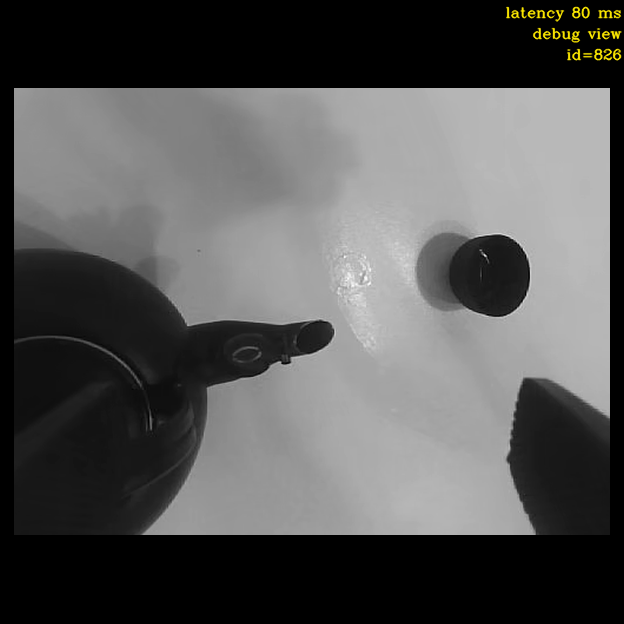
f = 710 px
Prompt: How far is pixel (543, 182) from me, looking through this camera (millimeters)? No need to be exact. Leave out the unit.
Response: 354

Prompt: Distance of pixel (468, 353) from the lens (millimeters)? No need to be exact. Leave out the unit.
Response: 357

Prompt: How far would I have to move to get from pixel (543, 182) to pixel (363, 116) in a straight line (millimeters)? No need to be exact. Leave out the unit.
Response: 97

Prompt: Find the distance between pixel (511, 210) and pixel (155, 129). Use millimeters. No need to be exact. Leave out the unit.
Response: 174

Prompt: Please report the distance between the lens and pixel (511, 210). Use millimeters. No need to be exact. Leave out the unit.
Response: 353

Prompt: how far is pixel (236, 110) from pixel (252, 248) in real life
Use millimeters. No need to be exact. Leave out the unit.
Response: 61

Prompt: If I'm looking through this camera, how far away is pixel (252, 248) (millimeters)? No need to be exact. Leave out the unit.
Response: 323

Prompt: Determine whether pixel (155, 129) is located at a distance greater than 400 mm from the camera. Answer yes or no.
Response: No

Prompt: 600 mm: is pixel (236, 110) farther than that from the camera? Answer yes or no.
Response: No

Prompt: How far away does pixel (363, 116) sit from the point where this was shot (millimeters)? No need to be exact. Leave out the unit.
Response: 333

